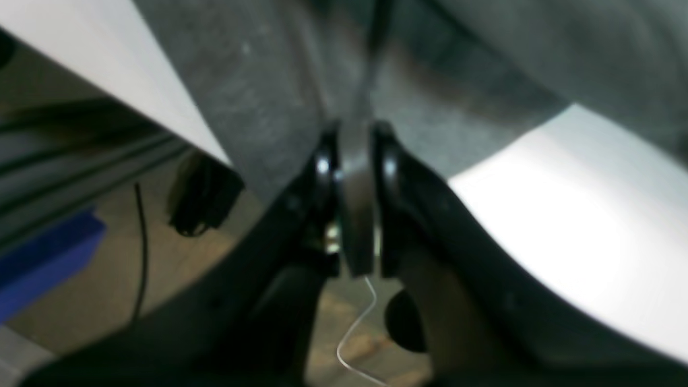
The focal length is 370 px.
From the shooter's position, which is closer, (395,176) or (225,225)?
(395,176)

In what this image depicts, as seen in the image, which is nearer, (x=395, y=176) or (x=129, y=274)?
(x=395, y=176)

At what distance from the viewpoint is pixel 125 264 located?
1.027 m

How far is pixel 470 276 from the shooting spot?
6.1 cm

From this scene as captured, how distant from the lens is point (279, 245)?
7.2 cm

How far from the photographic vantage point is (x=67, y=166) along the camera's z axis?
26.4cm

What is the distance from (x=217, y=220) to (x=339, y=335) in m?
0.478

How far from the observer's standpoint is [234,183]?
2.863ft

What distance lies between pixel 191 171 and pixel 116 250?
1.090 feet

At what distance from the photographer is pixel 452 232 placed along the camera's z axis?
7.1 cm

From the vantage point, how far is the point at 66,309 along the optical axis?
1.086m

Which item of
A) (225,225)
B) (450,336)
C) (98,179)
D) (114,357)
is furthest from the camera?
(225,225)

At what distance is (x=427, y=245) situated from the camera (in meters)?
0.077

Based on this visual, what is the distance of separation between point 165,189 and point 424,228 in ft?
3.135

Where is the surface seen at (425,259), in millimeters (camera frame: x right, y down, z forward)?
(18, 14, 79)

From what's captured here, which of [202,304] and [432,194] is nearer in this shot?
[202,304]

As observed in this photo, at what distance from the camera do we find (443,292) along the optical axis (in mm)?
71

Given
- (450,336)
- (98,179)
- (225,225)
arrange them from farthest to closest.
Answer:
1. (225,225)
2. (98,179)
3. (450,336)

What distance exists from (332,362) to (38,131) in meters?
1.025

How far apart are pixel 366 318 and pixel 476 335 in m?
1.049

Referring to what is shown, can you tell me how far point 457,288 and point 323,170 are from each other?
4.3 cm

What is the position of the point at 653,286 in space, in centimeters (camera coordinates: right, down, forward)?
(12.2, 3.7, 13.8)

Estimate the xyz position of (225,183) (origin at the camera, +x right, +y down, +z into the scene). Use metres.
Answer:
(-0.269, -0.024, 0.870)
